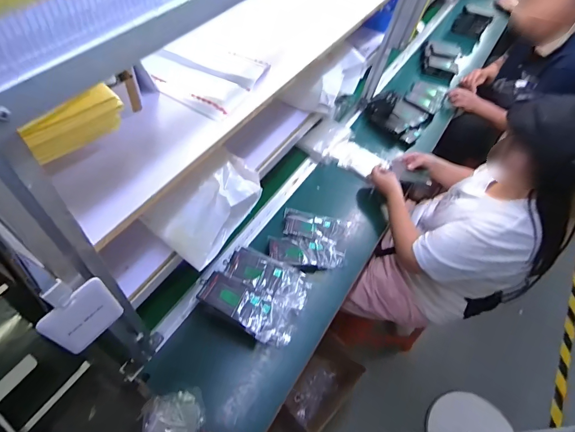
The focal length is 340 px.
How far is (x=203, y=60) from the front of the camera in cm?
58.1

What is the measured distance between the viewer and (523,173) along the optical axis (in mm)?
831

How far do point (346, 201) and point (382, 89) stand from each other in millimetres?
618

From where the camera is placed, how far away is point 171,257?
0.672 m

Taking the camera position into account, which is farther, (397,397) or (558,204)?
(397,397)

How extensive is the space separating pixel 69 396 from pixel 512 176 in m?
1.102

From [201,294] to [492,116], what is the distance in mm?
1247

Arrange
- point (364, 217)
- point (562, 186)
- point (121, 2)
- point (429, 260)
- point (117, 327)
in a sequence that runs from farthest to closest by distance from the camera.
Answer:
point (364, 217), point (429, 260), point (562, 186), point (117, 327), point (121, 2)

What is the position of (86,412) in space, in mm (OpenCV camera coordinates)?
(-741, 723, 1204)

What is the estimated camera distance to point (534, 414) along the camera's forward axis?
4.989 ft

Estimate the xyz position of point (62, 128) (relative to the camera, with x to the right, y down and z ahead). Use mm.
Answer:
(-271, -105, 389)

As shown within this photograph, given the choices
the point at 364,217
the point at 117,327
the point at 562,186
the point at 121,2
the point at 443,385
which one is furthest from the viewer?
the point at 443,385

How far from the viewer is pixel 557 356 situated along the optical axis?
1635 mm

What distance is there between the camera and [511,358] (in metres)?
1.726

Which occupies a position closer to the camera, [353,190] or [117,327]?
[117,327]

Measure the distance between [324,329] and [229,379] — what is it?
0.855ft

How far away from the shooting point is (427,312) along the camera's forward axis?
113.2 centimetres

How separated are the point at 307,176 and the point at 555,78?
0.965 meters

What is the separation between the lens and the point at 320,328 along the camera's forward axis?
862 mm

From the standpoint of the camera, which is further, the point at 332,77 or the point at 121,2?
the point at 332,77

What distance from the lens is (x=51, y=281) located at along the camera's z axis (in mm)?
286

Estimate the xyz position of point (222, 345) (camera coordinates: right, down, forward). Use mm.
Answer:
(-162, 318, 828)

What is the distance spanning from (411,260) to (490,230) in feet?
0.704
